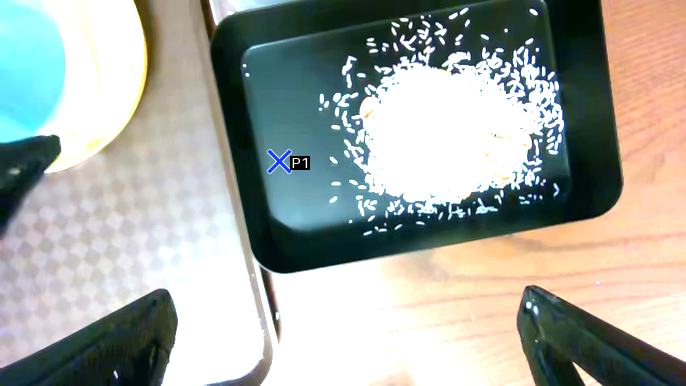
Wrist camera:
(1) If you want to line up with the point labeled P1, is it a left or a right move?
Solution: left
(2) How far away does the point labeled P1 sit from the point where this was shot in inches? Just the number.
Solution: 11.2
